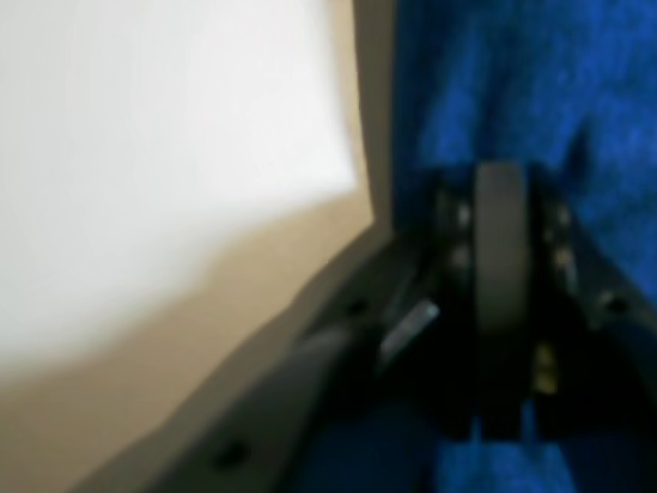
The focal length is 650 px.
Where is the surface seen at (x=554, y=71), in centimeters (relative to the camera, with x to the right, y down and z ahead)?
(4.3, -3.4, 11.8)

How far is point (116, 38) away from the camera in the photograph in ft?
0.382

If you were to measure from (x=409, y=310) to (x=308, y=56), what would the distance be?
2.22 inches

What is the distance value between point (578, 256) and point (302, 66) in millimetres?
61

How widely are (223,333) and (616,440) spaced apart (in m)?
0.069

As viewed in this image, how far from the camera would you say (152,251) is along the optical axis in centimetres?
11.7

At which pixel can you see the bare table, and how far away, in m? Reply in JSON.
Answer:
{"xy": [14, 44], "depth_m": 0.114}

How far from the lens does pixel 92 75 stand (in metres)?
0.116

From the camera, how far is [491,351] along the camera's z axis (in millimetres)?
97

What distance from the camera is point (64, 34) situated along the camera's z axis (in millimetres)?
115

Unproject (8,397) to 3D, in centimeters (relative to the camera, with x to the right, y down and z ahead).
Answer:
(-4.6, 2.3, 11.3)

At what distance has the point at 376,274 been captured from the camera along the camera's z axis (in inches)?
3.70

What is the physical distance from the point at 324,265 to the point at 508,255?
36mm

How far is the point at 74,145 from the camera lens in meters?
0.115

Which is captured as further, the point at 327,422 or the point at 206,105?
the point at 206,105

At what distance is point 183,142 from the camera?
0.118 meters
